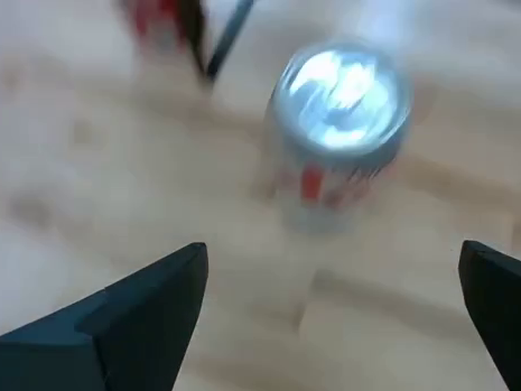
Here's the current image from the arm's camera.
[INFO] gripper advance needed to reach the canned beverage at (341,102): 5.6 centimeters.
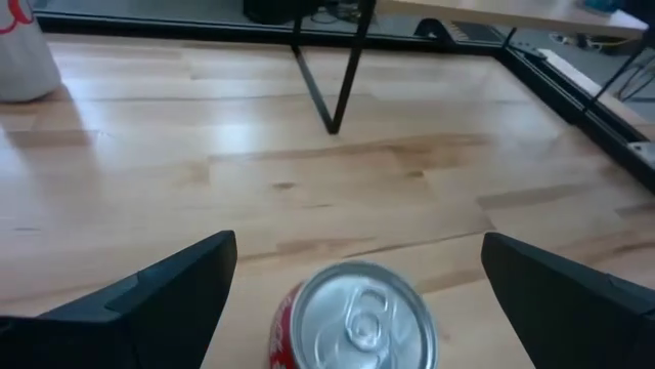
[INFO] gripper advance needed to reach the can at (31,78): 24.1 centimeters.
